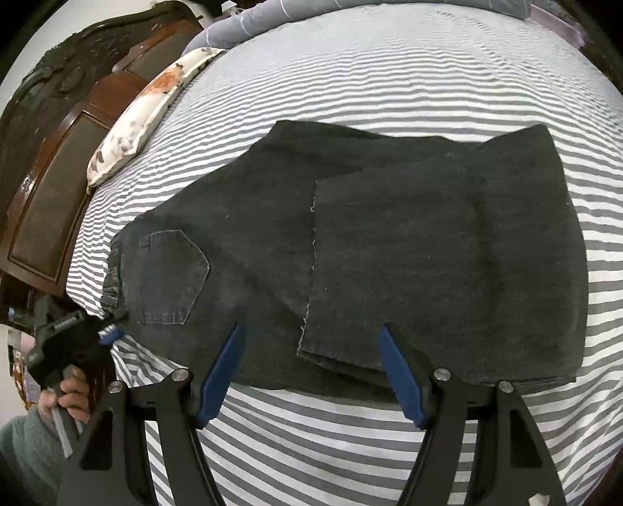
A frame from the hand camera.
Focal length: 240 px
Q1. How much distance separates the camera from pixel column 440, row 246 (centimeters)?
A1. 15.2 centimeters or so.

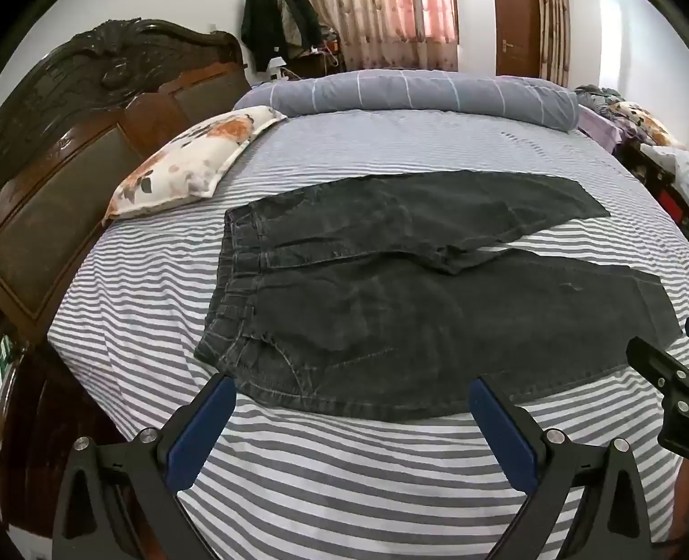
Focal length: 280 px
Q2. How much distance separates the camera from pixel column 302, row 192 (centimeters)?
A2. 51.2 centimeters or so.

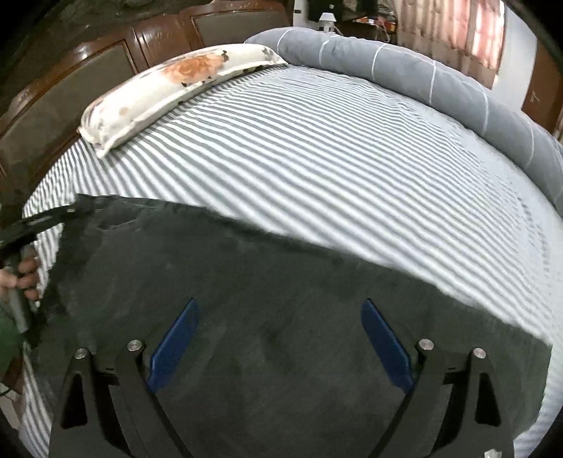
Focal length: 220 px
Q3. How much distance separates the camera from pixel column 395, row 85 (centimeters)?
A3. 46.3 centimeters or so.

